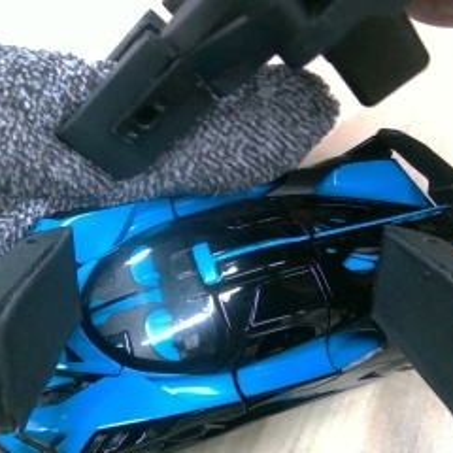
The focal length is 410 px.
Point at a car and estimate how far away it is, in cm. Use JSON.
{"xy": [227, 333], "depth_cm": 8.7}
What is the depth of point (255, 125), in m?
0.116
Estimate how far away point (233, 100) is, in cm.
11.2
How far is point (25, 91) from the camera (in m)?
0.104
